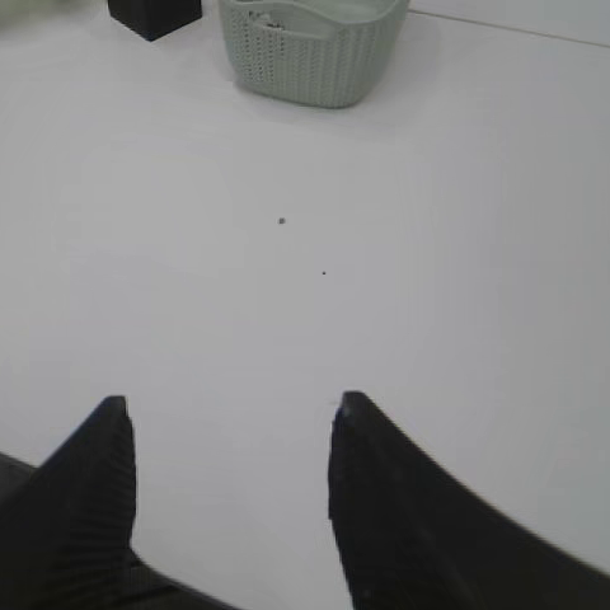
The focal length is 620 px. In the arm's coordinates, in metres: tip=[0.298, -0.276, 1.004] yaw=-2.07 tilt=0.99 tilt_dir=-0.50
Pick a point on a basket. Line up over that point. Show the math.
Basket: pixel (304, 51)
Where the gripper would land: (225, 574)
Offset right in the picture ~ 0.069 m
Offset up in the picture ~ 0.381 m
Picture right, in the arm's axes = (cos(yaw), sin(yaw)) = (cos(-2.07), sin(-2.07)) = (-0.479, -0.878)
Picture up, in the arm's axes = (-sin(yaw), cos(yaw)) = (0.878, -0.479)
Move = offset right * picture right + offset up * picture up = 0.069 * (-0.479, -0.878) + 0.381 * (0.878, -0.479) = (0.301, -0.243) m
New position = tip + move = (0.298, -0.276) + (0.301, -0.243) = (0.599, -0.519) m
Distance to move = sqrt(0.301**2 + (-0.243)**2) = 0.387 m
Lined up before moving (within 0.02 m)? 0.387 >= 0.02, so no
